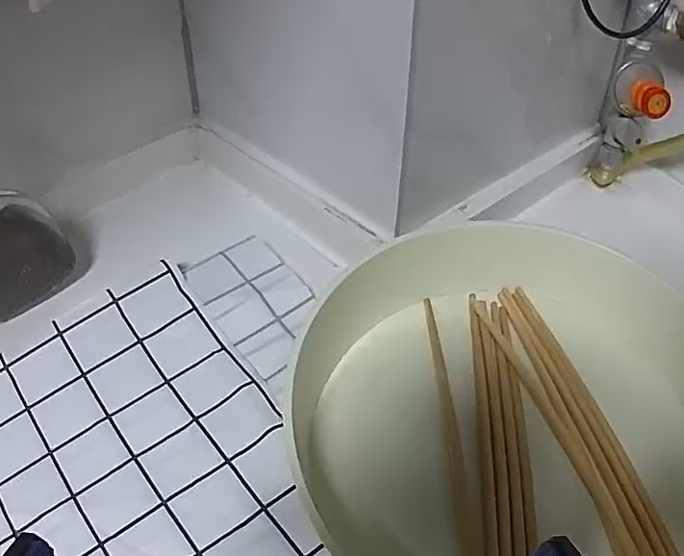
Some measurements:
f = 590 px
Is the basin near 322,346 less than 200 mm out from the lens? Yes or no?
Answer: No
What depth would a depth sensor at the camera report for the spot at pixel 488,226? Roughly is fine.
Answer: 391 mm
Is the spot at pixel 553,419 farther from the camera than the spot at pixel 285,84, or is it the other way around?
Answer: The spot at pixel 285,84
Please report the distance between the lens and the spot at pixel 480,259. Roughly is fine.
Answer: 405 mm
